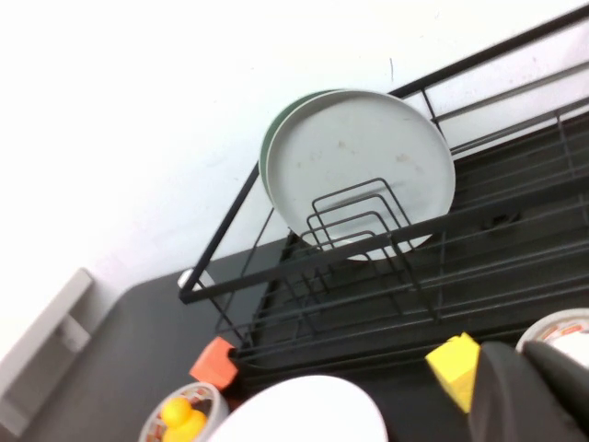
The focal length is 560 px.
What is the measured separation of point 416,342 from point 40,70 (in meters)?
0.61

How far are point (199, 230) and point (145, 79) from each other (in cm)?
24.3

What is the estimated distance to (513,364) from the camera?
103 millimetres

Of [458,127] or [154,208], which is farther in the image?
[154,208]

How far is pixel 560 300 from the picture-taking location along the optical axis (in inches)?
17.77

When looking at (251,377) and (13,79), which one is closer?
(251,377)

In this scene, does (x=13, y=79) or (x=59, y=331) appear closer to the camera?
(x=13, y=79)

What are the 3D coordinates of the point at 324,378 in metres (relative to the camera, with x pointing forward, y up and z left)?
(0.494, -0.128, -0.028)

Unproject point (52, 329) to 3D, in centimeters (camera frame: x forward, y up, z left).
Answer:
(91.7, -15.7, 39.1)

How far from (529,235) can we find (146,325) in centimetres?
49.7

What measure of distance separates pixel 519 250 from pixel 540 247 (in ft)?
0.06

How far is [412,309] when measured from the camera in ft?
1.74

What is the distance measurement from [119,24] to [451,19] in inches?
15.53

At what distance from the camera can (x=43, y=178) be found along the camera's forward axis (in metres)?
0.88

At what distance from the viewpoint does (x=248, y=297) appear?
2.274 feet

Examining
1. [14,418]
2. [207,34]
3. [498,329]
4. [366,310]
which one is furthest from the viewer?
[14,418]

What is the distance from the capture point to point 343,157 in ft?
1.90

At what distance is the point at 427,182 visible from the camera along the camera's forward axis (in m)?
0.57

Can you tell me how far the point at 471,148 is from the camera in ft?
2.23

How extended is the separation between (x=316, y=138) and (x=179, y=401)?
29.7 cm

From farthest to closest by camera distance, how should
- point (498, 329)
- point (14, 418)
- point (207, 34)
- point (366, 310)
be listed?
point (14, 418) → point (207, 34) → point (366, 310) → point (498, 329)

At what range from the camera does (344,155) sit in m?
0.58

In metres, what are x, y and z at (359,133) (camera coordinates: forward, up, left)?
(0.559, 0.100, -0.067)
